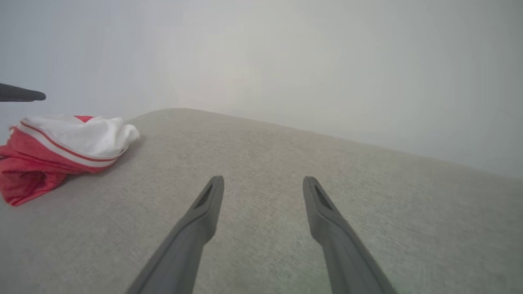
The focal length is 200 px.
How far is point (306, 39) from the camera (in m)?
0.41
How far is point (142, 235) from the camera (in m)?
0.18
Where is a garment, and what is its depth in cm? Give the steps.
Location: (61, 151)
Endpoints: (50, 116), (74, 174)
Span in pixels = √((74 − 50)² + (174 − 116)²) = 63 px
Real span ≈ 7.9 cm
Depth = focal length × real span / span in pixels = 200 × 7.9 / 63 = 25.1 cm
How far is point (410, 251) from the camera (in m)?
0.15
